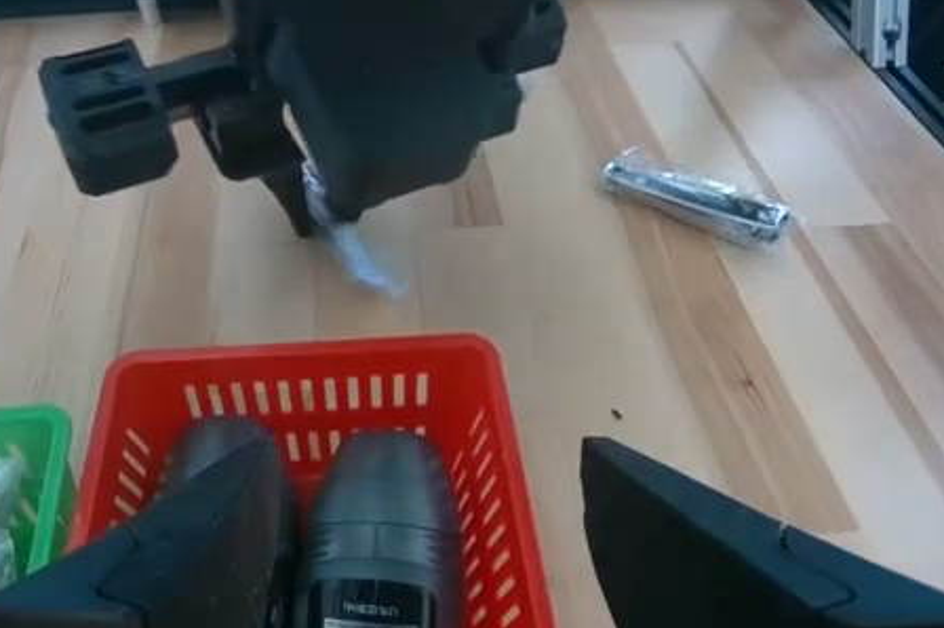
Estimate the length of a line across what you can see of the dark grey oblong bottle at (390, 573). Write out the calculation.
True size ≈ 4.3 cm
Endpoints: (300, 573), (460, 573)
Size in the image = 460 - 300 = 160 px
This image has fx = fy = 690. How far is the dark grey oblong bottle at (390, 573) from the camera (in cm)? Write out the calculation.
Depth = focal length · true size / size in the image = 690 · 4.3 / 160 = 18.5 cm
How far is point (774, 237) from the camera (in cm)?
29.1
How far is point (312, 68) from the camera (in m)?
0.140
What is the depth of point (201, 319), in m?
0.282
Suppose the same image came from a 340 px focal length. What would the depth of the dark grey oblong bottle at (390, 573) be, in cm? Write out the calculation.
Depth = focal length · true size / size in the image = 340 · 4.3 / 160 = 9.1 cm
